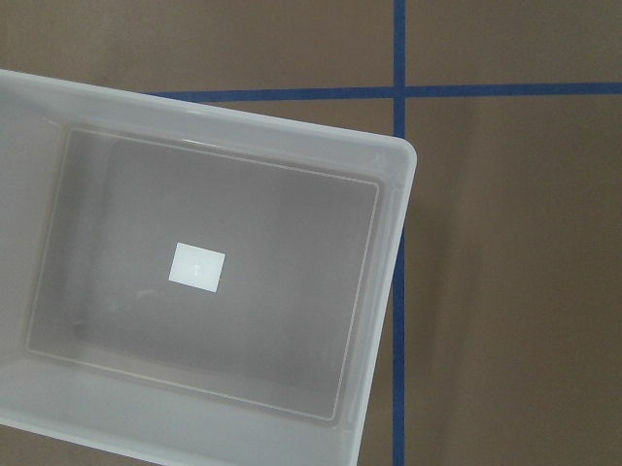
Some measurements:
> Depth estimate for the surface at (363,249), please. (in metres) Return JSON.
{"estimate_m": 0.395}
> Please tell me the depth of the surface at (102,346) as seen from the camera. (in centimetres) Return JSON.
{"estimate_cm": 41.3}
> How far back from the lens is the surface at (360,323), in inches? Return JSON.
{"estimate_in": 15.5}
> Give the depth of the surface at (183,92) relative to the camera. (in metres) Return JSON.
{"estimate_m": 0.417}
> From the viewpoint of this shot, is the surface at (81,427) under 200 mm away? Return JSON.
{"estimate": false}
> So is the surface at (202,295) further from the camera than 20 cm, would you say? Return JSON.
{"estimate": true}
